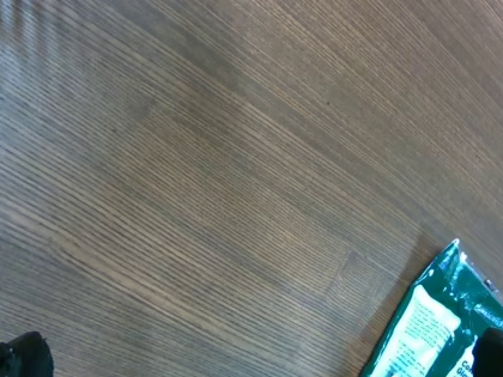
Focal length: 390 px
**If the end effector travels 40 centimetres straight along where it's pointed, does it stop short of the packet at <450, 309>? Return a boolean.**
false

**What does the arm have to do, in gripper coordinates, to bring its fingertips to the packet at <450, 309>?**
5.7 inches right, 5.2 inches down, 6.9 inches forward

